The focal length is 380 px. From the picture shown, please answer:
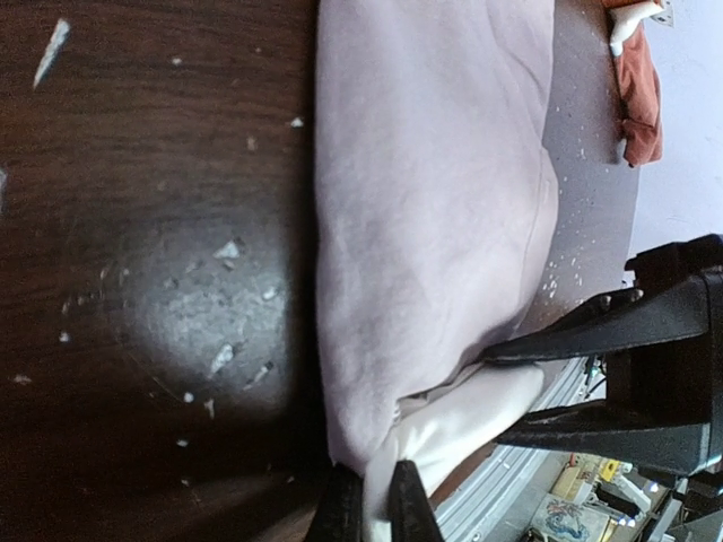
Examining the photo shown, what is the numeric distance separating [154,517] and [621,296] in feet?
0.52

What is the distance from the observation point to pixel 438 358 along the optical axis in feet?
0.32

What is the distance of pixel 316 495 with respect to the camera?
9.6 centimetres

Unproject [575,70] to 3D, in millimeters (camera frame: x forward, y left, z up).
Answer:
(171, -115, 120)

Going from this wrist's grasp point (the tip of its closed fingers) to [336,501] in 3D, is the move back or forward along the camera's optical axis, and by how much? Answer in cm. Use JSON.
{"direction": "back", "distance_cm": 2.3}

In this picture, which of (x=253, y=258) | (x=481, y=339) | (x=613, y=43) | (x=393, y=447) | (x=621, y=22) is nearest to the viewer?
(x=253, y=258)

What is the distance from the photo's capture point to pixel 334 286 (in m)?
0.08

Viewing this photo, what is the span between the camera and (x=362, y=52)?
2.58 inches

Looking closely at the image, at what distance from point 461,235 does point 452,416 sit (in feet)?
0.17

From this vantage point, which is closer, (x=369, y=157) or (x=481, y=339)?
(x=369, y=157)

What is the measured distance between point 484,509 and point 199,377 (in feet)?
0.86

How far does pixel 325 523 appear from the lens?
2.52 inches

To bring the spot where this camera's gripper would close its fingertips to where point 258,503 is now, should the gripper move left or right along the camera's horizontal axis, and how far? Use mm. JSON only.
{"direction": "left", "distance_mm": 29}

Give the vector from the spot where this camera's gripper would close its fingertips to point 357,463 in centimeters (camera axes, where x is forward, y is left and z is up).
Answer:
(-1.3, 0.4, 1.1)

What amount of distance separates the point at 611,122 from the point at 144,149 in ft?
1.14

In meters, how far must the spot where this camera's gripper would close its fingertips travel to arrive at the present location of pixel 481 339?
0.05

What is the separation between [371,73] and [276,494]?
9.9cm

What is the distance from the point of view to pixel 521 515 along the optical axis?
1.463ft

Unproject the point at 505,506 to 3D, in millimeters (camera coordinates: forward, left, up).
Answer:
(293, -122, -206)

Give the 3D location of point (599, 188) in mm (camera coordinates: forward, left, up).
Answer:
(263, -183, 76)

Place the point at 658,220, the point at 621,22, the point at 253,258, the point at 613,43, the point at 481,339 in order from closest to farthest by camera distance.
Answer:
the point at 253,258 < the point at 481,339 < the point at 621,22 < the point at 613,43 < the point at 658,220

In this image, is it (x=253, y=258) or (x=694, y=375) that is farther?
(x=694, y=375)

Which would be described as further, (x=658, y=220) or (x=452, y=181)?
(x=658, y=220)

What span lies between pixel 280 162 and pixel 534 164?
10.9cm

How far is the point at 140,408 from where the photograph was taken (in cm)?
5.4

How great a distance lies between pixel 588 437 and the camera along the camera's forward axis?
4.14 inches

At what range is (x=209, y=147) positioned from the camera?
54 mm
